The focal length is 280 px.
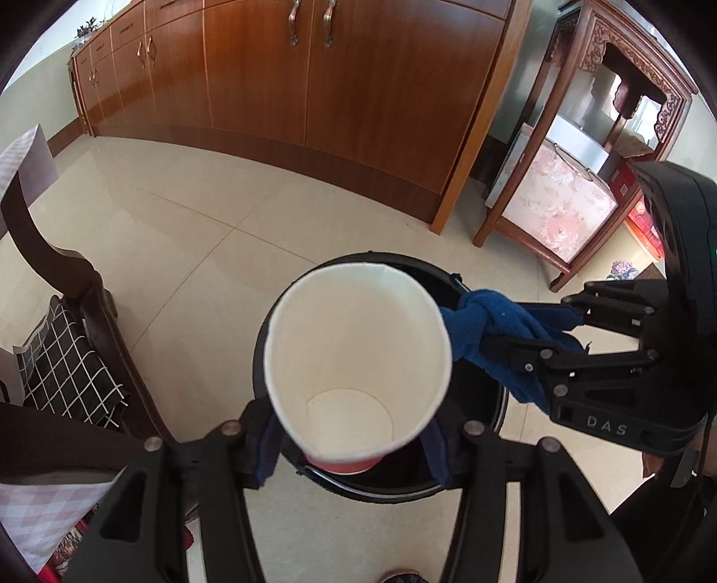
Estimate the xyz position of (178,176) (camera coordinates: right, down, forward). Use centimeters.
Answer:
(-58.1, -43.5, 71.5)

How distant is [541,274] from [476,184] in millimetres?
420

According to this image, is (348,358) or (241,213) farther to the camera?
(241,213)

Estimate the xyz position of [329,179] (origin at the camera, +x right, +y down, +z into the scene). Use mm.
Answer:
(-60, -359, 717)

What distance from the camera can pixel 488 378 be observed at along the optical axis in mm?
252

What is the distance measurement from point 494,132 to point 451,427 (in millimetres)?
1021

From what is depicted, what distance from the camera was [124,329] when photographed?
443 mm

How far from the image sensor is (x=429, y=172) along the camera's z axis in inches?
22.26

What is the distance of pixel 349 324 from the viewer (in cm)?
10.7

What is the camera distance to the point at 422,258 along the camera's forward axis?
0.631m

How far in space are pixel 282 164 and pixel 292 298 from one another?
31.55 inches

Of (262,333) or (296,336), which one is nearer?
(296,336)

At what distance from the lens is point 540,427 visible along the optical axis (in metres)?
0.445

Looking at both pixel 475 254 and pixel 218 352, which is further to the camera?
pixel 475 254

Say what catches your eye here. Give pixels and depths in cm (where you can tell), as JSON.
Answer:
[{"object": "cup", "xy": [359, 358], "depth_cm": 11.1}, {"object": "carved side stand", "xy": [604, 112]}, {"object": "long wooden cabinet", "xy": [359, 89], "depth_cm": 46.1}]

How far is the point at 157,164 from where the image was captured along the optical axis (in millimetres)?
757

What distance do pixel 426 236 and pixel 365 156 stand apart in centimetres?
25.5

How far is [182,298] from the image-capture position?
19.71 inches
